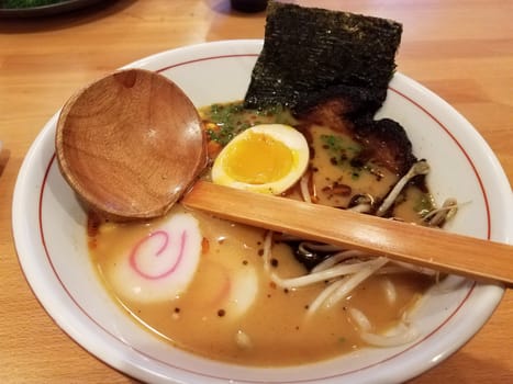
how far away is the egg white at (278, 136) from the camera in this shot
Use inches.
14.9

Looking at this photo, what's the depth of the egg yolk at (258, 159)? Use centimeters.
37.1

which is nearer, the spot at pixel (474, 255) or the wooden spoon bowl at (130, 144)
spot at pixel (474, 255)

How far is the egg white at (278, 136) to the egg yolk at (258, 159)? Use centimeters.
1.7

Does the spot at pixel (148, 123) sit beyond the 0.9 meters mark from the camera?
No

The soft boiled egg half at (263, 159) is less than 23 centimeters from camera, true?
No

